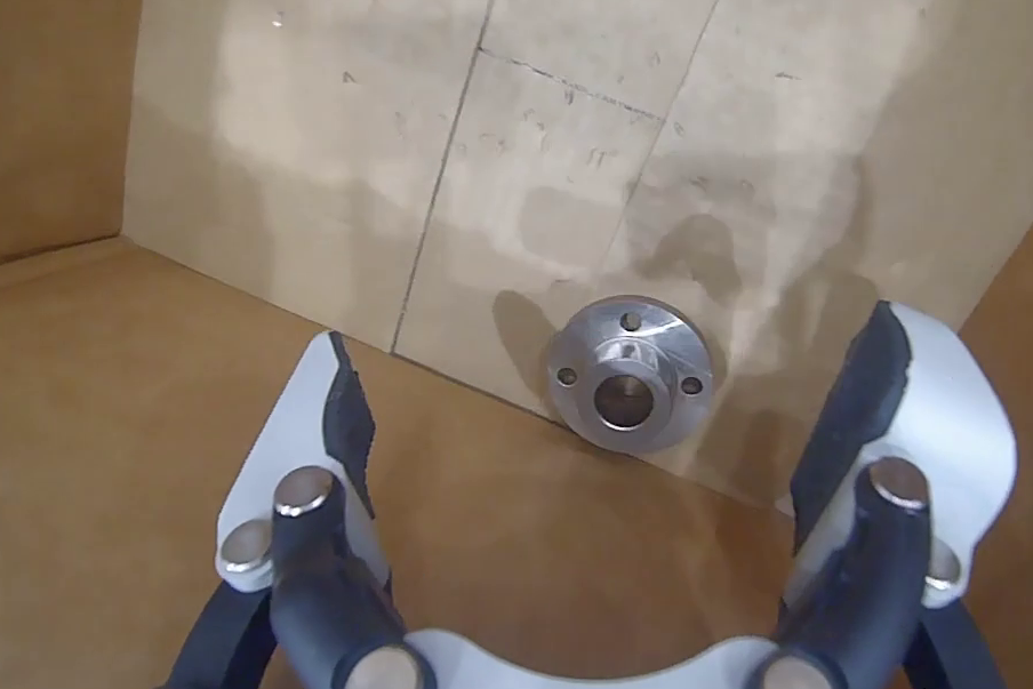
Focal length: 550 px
Checking: how far is the metal flange at (631, 379) from my camera right now? Answer in centimeters. Format: JSON
=> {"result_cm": 18.4}
How wide should I open the fingers to get around the metal flange at (631, 379)? Answer in centimeters. Format: JSON
=> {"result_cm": 5.6}
